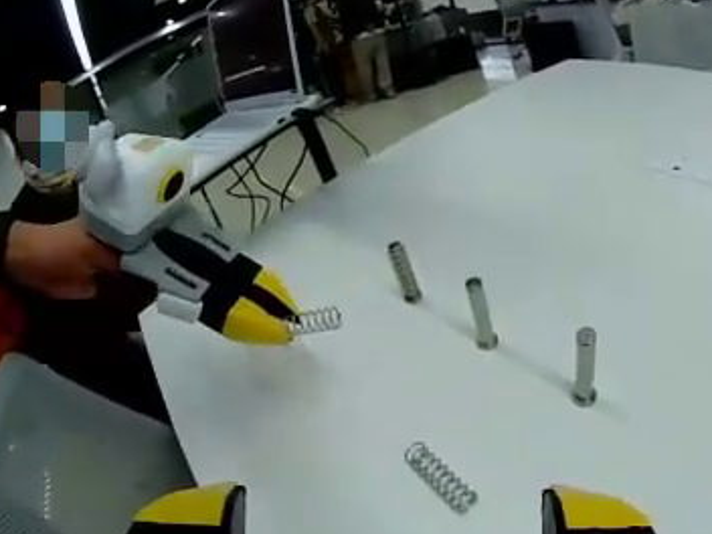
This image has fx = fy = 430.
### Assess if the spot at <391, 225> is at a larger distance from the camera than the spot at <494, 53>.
nope

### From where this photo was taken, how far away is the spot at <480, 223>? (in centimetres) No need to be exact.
44

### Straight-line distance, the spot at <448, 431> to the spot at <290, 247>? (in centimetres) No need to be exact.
36

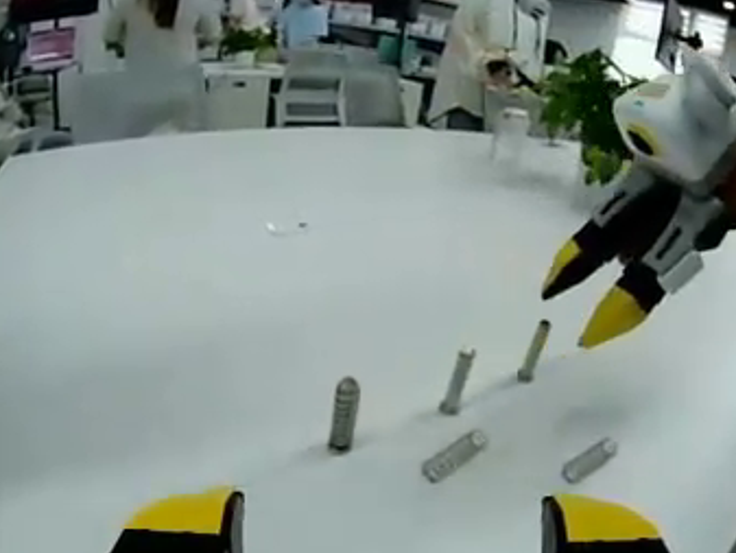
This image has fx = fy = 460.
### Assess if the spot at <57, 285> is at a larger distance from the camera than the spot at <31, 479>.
yep

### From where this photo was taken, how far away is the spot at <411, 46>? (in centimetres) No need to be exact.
410

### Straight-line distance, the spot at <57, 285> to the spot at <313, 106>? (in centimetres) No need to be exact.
276

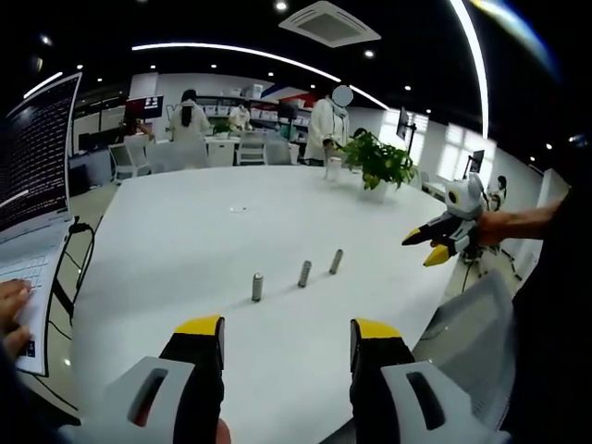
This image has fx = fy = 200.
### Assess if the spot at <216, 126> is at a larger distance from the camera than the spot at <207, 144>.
yep

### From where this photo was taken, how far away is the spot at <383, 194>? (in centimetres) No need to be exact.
89

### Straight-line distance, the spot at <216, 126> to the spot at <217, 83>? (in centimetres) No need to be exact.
244

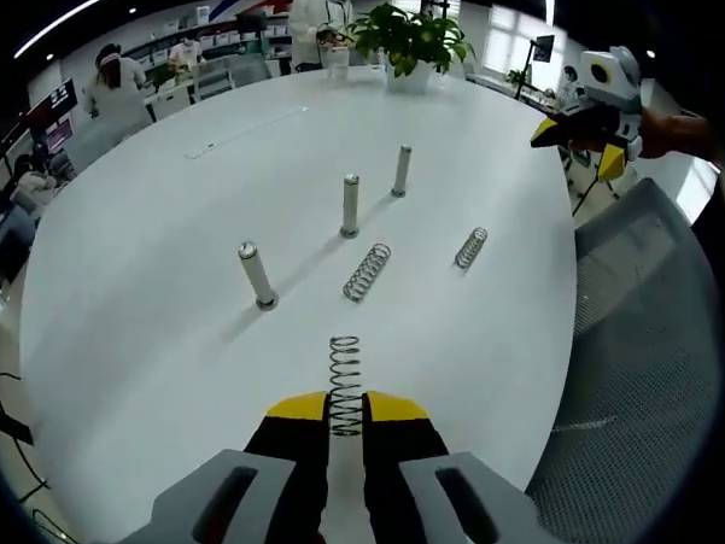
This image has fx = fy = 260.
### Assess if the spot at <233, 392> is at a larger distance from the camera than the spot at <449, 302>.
nope

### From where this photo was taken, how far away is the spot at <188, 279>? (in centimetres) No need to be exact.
19

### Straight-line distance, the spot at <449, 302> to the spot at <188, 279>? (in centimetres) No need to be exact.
22

